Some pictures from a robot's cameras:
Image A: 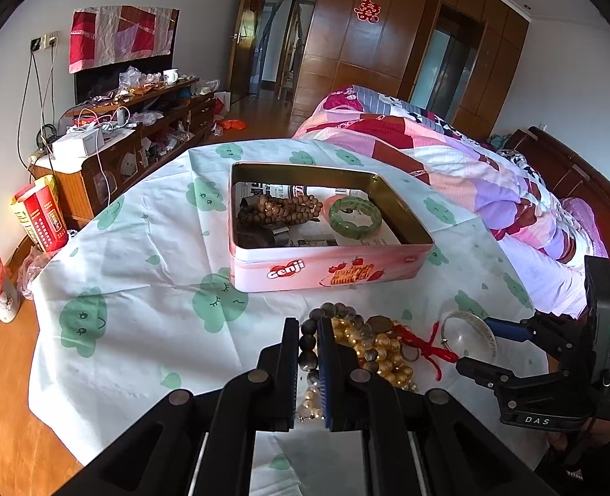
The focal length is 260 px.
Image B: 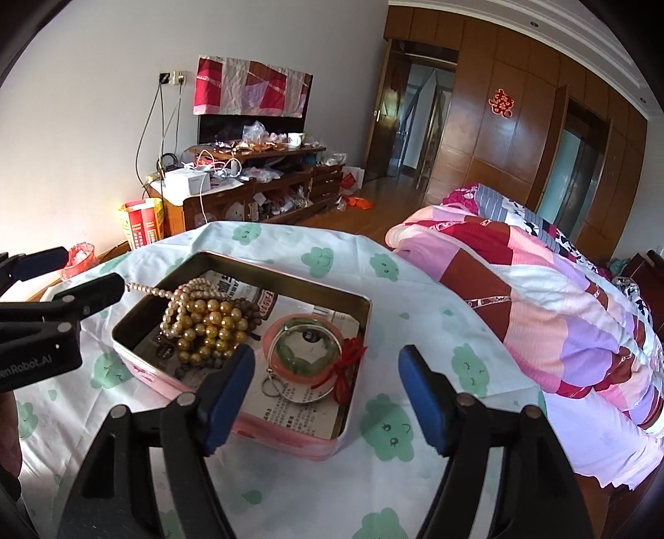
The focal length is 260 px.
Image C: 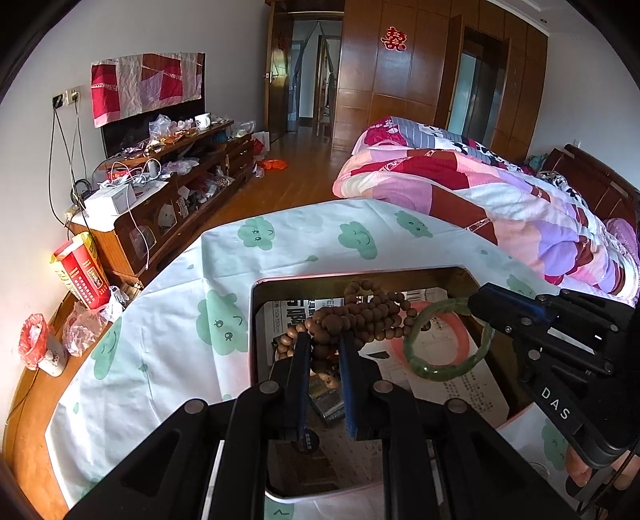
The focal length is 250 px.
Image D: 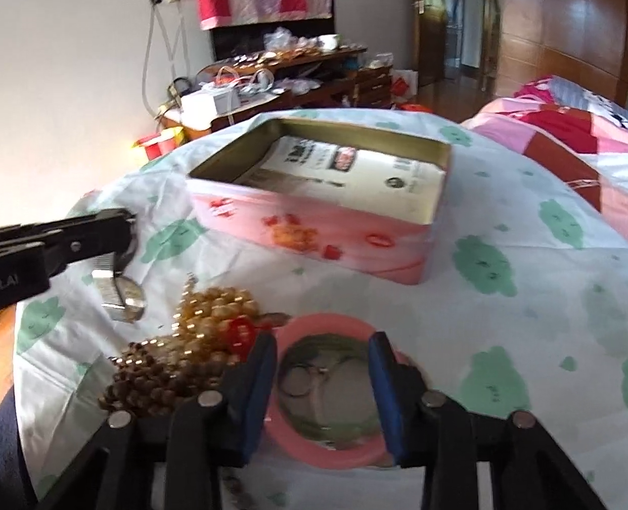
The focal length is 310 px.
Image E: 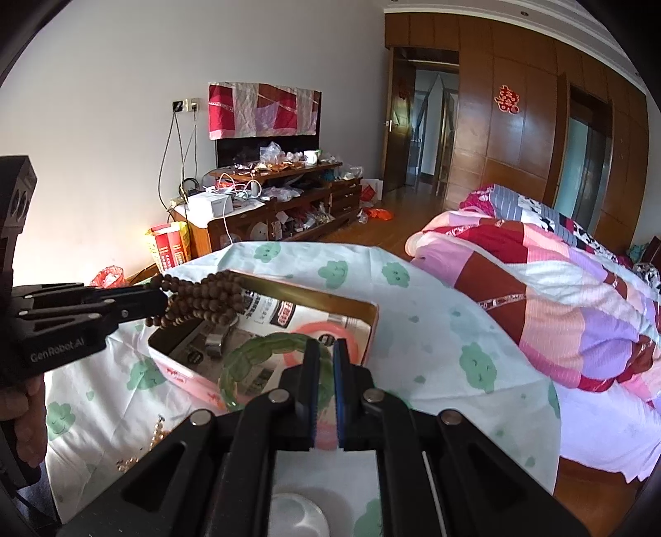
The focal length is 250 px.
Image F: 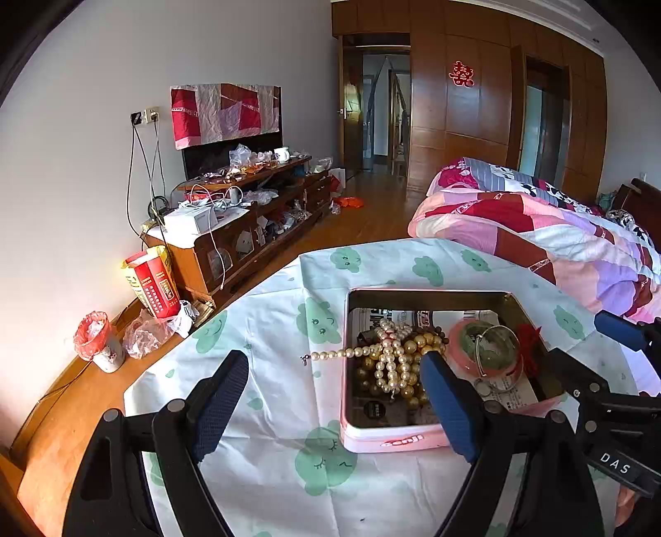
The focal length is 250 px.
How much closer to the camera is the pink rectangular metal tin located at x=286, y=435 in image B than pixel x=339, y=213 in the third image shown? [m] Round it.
0.20 m
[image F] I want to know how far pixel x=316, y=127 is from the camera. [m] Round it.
Around 2.27 m
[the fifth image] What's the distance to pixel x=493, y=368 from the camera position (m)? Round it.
Around 0.22 m
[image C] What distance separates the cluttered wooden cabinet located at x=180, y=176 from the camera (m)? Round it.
Around 1.02 m
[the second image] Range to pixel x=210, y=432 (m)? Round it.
Around 0.06 m
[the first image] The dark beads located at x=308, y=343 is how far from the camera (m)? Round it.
Around 0.12 m
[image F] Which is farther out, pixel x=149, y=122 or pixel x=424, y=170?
Pixel x=424, y=170
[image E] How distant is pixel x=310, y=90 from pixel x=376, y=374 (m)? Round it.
Around 1.95 m
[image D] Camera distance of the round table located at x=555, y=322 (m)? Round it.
Around 0.16 m
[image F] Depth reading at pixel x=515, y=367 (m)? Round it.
Around 0.19 m
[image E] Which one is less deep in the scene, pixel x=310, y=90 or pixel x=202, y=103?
Pixel x=202, y=103
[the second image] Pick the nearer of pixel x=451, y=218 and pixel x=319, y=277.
Pixel x=319, y=277
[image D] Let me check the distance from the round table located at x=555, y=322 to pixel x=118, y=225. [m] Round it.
Around 0.27 m
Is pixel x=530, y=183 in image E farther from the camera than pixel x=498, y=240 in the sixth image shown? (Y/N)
Y
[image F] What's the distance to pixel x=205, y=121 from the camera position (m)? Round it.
Around 1.02 m
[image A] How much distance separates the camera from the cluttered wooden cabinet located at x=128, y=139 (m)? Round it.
Around 0.91 m
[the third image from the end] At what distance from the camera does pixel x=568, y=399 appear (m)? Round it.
Around 0.12 m
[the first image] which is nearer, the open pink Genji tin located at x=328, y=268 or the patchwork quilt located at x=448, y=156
The open pink Genji tin
